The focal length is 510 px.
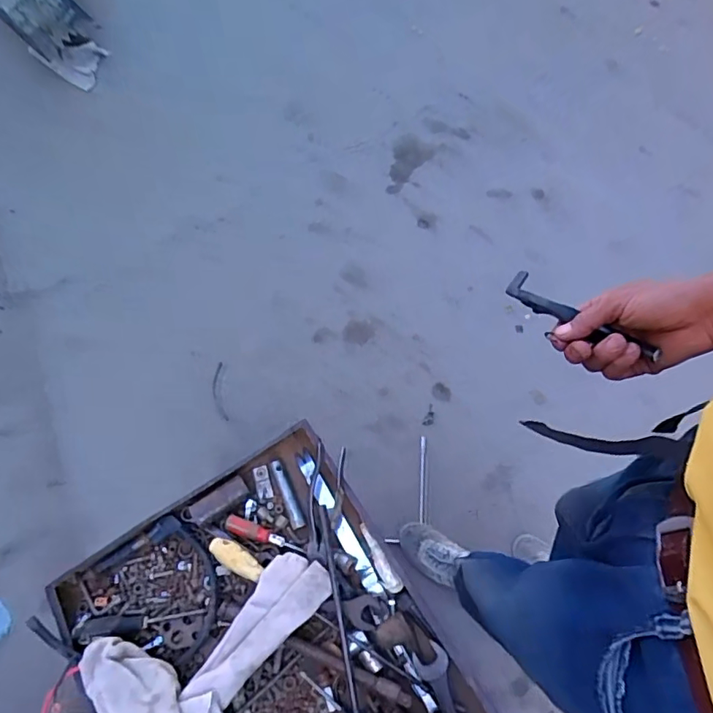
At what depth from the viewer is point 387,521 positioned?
126.4 cm

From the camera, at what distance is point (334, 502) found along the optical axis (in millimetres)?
690

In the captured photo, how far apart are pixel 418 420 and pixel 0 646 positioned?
1152 mm

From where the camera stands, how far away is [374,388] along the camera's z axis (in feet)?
4.740

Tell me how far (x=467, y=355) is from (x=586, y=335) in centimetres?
102.2

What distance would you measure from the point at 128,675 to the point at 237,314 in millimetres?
1030

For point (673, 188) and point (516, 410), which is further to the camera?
point (673, 188)

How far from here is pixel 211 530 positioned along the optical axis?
0.683 metres

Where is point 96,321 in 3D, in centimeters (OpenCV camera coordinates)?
(-75.8, -10.1, 148.4)

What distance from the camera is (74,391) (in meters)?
1.429

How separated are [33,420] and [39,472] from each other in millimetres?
143

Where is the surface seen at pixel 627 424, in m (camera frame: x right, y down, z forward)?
(0.715, 0.180, 1.343)

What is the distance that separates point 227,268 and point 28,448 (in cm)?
73.8

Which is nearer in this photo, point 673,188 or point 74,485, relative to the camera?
point 74,485

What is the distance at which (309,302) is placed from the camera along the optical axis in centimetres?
150.1

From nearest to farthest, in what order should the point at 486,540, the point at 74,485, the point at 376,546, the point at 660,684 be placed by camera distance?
the point at 660,684 → the point at 376,546 → the point at 486,540 → the point at 74,485

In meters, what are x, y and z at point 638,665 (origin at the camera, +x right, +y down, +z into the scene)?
(0.215, 0.236, 0.389)

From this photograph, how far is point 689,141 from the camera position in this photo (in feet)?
5.619

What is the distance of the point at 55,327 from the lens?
1.455m

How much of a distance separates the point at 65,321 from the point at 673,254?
1937 millimetres

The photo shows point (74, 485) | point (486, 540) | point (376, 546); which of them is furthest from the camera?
point (74, 485)

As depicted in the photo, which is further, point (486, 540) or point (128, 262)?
point (128, 262)

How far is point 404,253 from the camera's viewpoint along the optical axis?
1.593m
